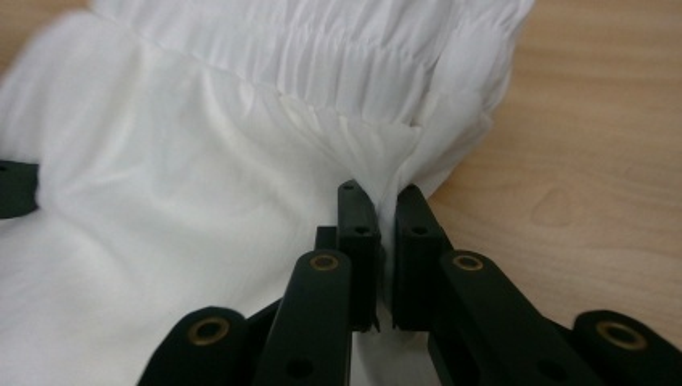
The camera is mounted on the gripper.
**Question:** Work out how far the elastic waistband at (322, 61) is from the camera's viewpoint.
**Answer:** around 13.5cm

**Question:** Work out how far the spot at pixel (319, 129) is from the camera's viewpoint.
**Answer:** around 12.3cm

**Question:** Work out how far the spot at pixel (333, 63) is from the camera's viewpoint.
**Answer:** around 13.3cm

**Question:** Work out how far the spot at pixel (576, 293) is from the camera's viewpoint.
**Answer:** around 10.3cm

**Question:** Work out how far the spot at pixel (566, 232) is from the camera's viewpoint.
**Answer:** around 11.0cm

